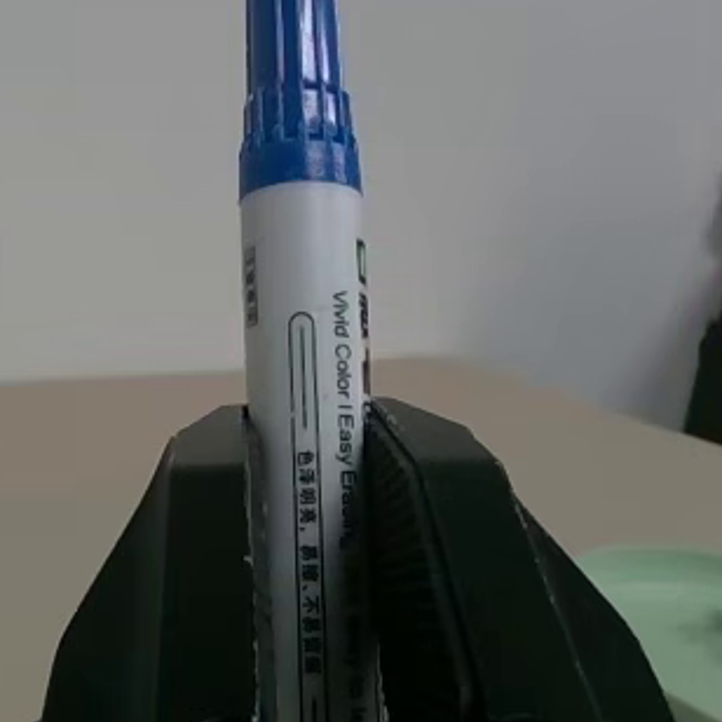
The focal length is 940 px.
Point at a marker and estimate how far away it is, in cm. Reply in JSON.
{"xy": [298, 162], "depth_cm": 9.6}
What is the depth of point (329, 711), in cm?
8.6
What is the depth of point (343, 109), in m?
0.101
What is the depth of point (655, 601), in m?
0.425
